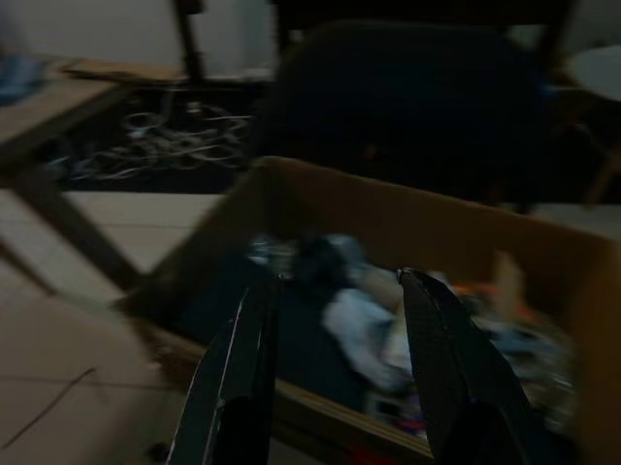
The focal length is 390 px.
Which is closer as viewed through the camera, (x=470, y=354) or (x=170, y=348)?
(x=470, y=354)

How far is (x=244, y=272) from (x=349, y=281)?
132 mm

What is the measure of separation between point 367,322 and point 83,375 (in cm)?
84.3

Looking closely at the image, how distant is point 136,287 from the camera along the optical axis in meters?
0.383

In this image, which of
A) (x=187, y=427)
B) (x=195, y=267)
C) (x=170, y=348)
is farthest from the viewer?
(x=195, y=267)

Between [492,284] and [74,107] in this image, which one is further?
[492,284]

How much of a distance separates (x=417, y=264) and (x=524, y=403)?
511 mm

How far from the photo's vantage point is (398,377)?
1.364 ft

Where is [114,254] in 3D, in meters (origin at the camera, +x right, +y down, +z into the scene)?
(-0.288, 0.037, 0.587)

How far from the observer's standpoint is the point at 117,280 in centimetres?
61.2

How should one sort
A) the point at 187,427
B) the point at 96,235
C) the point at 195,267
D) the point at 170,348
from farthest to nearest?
the point at 96,235 → the point at 195,267 → the point at 170,348 → the point at 187,427

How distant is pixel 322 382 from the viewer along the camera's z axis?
427 millimetres

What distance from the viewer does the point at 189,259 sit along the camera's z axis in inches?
17.59

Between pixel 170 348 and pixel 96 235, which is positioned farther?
pixel 96 235

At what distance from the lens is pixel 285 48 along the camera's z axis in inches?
35.53

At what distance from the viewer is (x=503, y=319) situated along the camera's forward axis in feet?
1.451

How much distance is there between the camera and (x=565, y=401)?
39.7cm

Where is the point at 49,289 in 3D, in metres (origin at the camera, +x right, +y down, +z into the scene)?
(-0.794, 0.182, 1.216)

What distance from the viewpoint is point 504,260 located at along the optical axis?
0.495m

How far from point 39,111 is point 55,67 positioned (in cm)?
10.3

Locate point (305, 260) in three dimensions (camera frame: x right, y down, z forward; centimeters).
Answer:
(-0.5, 3.8, 49.4)

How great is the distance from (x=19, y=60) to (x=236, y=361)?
1.754 ft

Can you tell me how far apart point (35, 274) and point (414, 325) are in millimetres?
1441
